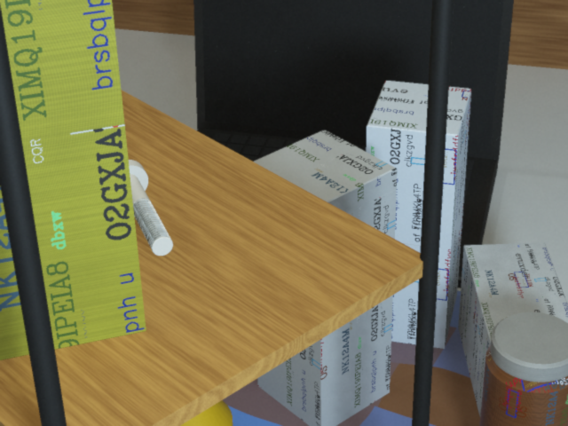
Kindly provide the distance between the bolt located at 147,212 and the spot at pixel 383,364. (Unit: m) 0.309 m
Kindly provide the distance between the spot at pixel 490,286 and the spot at pixel 382,210. (Unit: m) 0.126 m
Kindly provide the distance between the spot at pixel 317,247 and the spot at pixel 372,46. (Unit: m) 0.549 m
Kindly provide the distance between the spot at pixel 455,232 and the spot at pixel 255,80. (Unit: m) 0.354 m
